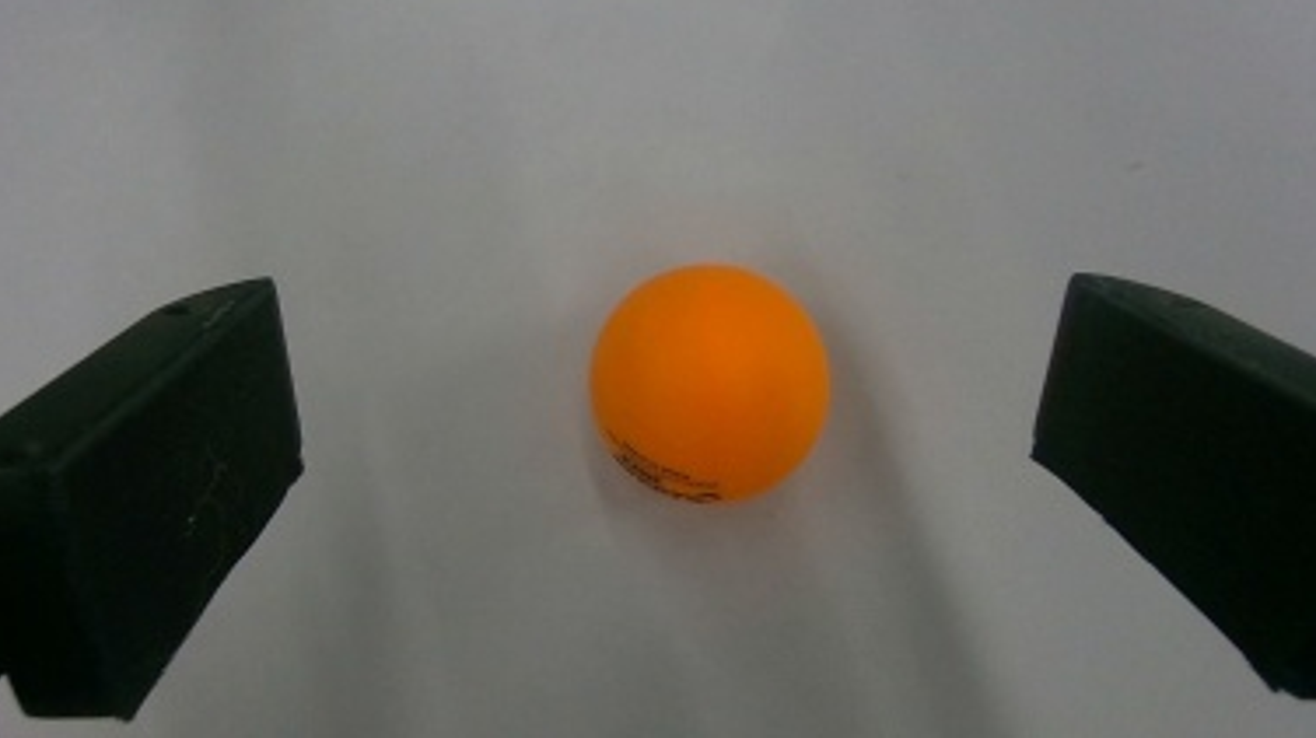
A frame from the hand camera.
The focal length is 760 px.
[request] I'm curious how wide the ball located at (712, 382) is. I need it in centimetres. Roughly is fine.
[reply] About 4cm.
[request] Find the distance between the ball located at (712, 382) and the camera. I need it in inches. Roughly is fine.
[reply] About 4in.
